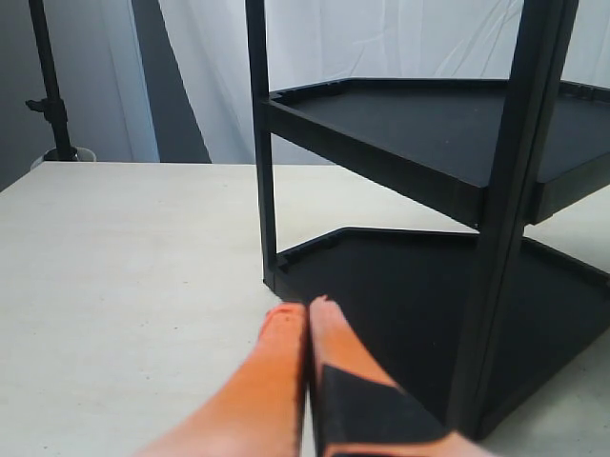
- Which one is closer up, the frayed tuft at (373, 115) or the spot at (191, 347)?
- not in frame
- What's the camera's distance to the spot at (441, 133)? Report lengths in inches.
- 12.1 inches
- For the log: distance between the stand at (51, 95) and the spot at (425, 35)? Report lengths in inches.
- 26.6 inches
